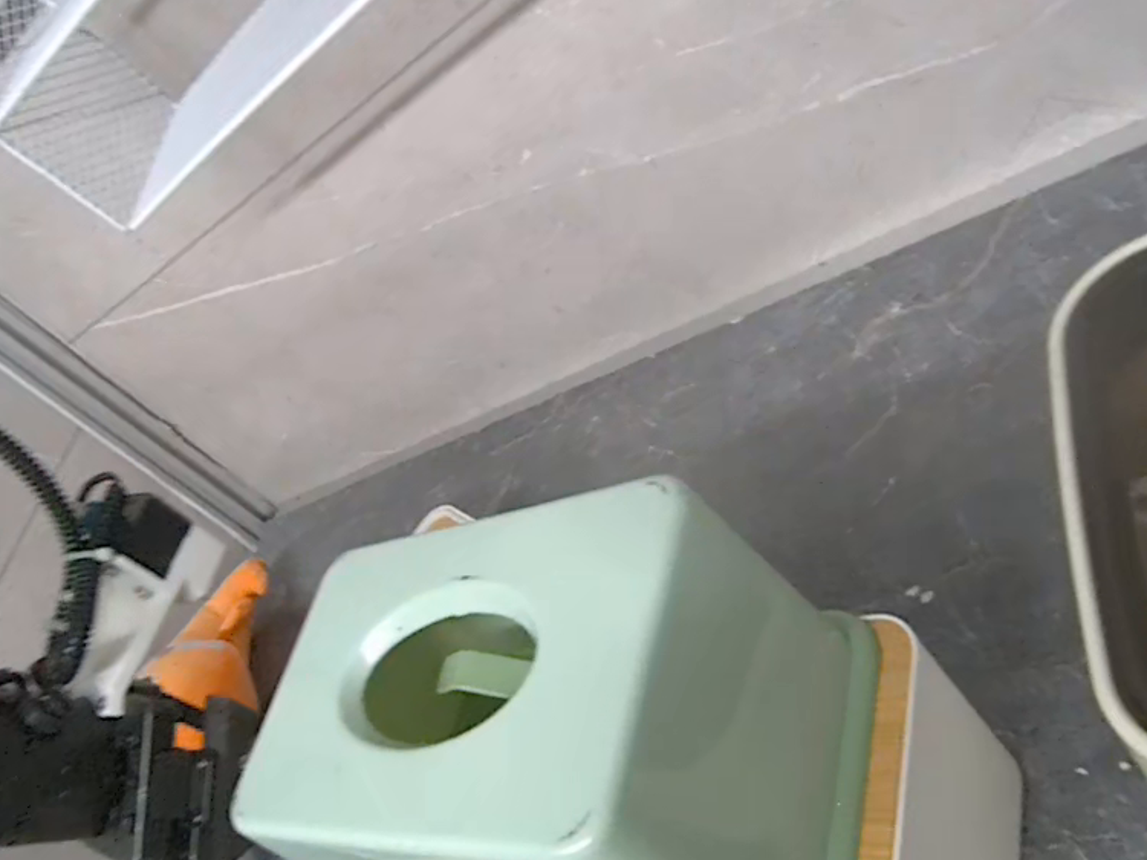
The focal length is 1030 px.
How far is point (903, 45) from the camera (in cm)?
51.6
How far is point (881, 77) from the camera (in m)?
0.532
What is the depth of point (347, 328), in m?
0.794
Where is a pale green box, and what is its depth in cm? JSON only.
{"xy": [555, 759], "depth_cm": 26.8}
